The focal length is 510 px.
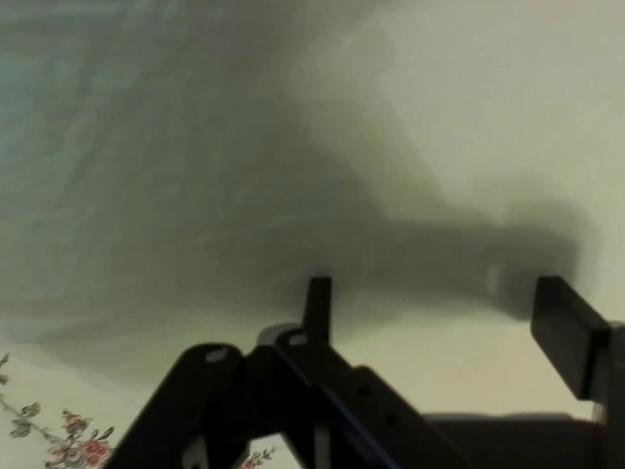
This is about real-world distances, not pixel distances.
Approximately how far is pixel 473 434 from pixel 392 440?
0.065 feet

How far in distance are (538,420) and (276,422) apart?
58 mm

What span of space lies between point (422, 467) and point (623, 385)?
4.8cm

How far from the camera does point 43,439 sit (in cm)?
33.5

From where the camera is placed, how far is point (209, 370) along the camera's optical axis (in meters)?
0.11

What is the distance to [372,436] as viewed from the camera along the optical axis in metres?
0.08

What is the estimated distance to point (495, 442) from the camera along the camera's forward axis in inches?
3.44

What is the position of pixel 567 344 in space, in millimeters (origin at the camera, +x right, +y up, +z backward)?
(72, -31, -138)

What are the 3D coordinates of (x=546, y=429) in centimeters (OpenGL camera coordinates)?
(4.3, -3.6, -9.0)

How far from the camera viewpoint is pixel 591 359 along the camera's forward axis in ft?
0.41

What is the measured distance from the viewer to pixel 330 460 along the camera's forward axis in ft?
0.34

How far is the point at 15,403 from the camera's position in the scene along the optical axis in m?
0.33

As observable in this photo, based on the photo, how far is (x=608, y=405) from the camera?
0.09 m

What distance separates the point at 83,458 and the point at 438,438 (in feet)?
1.10

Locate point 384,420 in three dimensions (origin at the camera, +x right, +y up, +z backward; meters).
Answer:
(0.012, -0.032, -0.085)

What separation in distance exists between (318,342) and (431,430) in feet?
0.14

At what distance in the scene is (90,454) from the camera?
341mm

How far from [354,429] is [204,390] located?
3.3 centimetres
